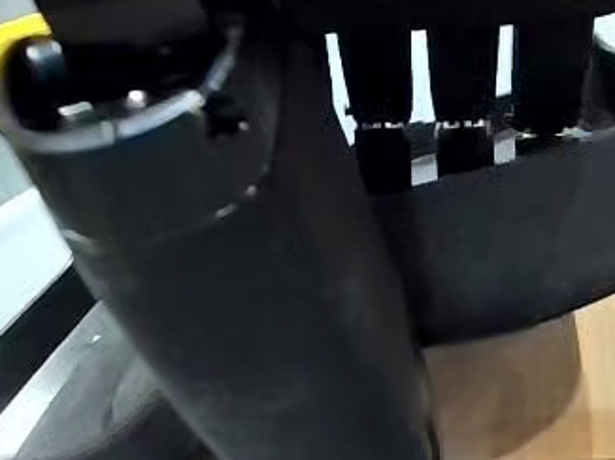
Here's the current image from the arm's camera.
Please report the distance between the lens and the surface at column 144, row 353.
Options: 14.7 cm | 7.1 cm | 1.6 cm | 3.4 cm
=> 7.1 cm
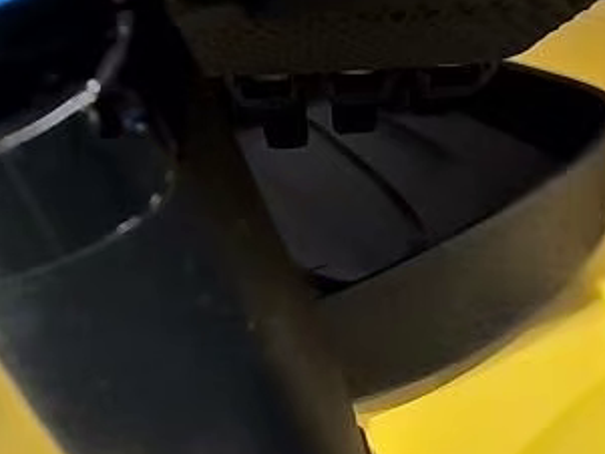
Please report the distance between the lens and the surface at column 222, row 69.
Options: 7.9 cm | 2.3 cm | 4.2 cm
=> 7.9 cm
